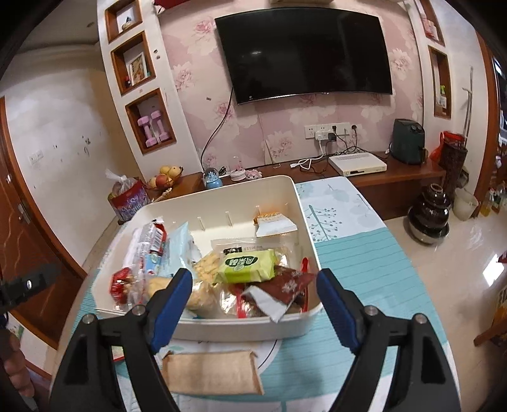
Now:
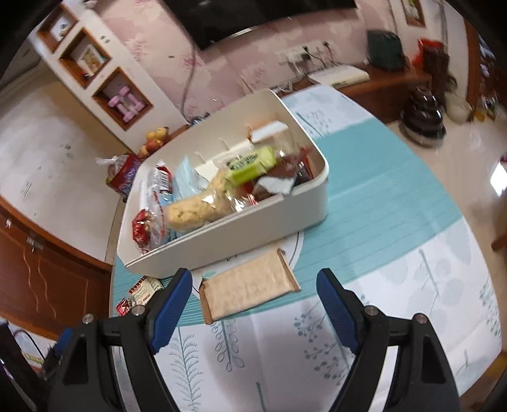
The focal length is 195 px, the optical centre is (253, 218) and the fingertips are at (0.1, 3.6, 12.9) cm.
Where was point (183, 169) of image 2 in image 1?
[179, 234]
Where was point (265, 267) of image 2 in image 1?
[233, 365]
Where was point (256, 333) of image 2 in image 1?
out of view
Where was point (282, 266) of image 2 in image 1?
[251, 370]
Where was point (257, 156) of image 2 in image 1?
[256, 260]
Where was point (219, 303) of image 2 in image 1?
[179, 380]
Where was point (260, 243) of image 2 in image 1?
[236, 340]
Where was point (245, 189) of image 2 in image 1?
[234, 286]
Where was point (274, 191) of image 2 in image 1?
[263, 309]
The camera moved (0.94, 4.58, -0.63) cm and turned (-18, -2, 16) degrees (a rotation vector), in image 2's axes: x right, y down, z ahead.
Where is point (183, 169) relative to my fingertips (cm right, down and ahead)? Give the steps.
Match in image 1: (179, 234)
Lens distortion: too large to triangulate
Depth ~ 29.0 cm
Right of the camera ~ -11.3 cm
Down from the camera ~ -7.9 cm
Offset = (right, down, depth) - fingertips = (-11.3, -7.9, 29.0) - (0.1, 3.6, 12.9) = (-11.4, -11.5, 16.1) cm
Between the fingers? no
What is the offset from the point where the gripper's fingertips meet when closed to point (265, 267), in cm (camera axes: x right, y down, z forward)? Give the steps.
Match in image 1: (233, 365)
Lens distortion: too large to triangulate
Depth ~ 21.8 cm
Right of the camera ~ 1.3 cm
Down from the camera ~ 5.7 cm
Offset = (right, down, depth) - fingertips = (1.3, 5.7, 21.8) - (0.1, 3.6, 12.9) = (1.2, 2.1, 8.9) cm
Between the fingers? no
